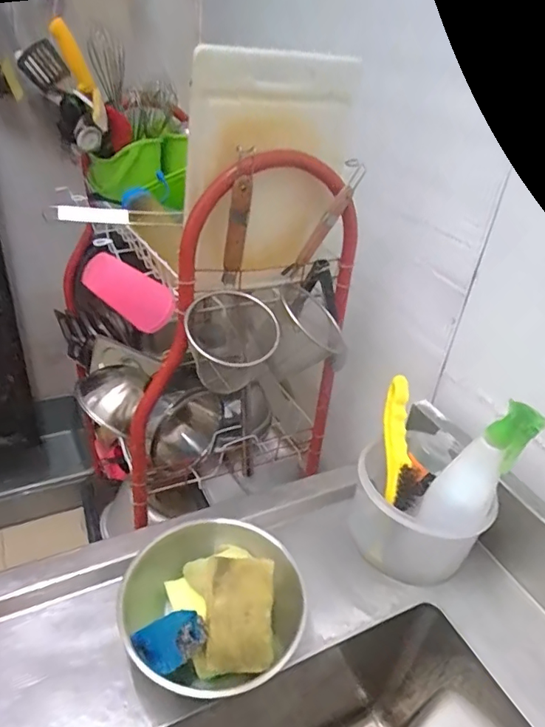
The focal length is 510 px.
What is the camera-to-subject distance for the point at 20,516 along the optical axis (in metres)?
1.799

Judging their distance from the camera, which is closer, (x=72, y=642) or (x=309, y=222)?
(x=72, y=642)

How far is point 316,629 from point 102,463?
3.007 ft

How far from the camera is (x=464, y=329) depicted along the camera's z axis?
80.7cm

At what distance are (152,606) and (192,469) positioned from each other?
1.359ft

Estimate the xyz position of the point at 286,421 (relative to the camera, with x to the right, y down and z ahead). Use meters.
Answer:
(0.032, 0.135, 1.188)

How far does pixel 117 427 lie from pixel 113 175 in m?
0.517

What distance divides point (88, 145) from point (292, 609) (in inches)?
36.26

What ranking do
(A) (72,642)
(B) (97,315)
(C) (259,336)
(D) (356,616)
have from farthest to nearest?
(B) (97,315) → (C) (259,336) → (D) (356,616) → (A) (72,642)

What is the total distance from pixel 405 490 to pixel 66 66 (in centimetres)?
90.0

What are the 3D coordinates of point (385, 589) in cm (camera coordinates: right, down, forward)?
(14.7, 29.5, 66.8)

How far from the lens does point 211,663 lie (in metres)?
0.521

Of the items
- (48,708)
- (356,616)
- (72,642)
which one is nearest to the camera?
(48,708)

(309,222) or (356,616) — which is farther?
(309,222)

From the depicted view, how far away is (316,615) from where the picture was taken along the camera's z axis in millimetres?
619

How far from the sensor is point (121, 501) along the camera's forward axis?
1.212 meters

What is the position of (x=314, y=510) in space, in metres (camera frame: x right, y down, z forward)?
(0.062, 0.218, 0.759)

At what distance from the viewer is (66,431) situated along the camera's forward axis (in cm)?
222.1

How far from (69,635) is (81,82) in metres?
0.978

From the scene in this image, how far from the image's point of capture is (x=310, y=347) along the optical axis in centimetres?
78.1

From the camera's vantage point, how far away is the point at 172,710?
521 millimetres

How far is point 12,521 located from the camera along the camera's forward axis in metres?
1.800

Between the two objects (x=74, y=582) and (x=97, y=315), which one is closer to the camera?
(x=74, y=582)
